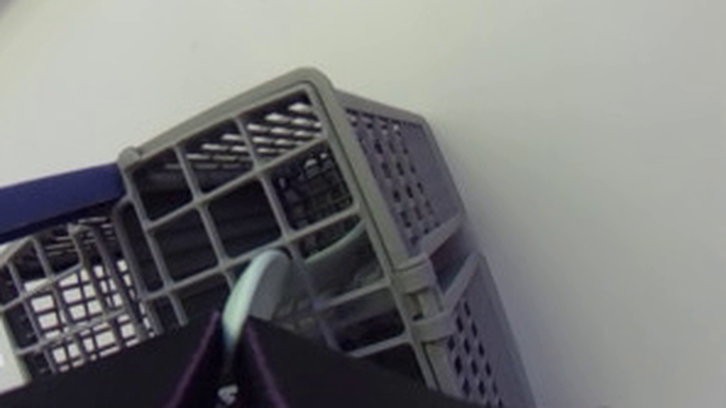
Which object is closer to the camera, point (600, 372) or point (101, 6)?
point (600, 372)

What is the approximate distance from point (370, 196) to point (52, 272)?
0.351 ft

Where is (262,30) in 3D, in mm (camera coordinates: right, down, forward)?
(-46, -83, 253)

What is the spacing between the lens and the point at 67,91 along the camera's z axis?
29.8 centimetres

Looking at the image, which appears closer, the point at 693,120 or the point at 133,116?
the point at 693,120

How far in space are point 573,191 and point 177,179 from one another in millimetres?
157

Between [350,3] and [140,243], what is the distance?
0.152 meters

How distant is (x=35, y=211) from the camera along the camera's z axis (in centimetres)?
11.2

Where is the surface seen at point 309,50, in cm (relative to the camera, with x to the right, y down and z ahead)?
(-2.3, -7.1, 24.7)

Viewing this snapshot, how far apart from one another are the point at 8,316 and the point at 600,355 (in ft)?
0.773

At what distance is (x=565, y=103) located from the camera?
0.216m

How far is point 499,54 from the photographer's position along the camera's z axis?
0.728 feet

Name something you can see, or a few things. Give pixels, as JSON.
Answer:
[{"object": "utensil", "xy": [253, 289]}]

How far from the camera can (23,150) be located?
0.315 meters

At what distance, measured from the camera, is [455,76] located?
229 millimetres

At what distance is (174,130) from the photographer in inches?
5.21

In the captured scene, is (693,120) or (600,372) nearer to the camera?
(693,120)

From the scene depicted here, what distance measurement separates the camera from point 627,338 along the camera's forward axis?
21.5 centimetres
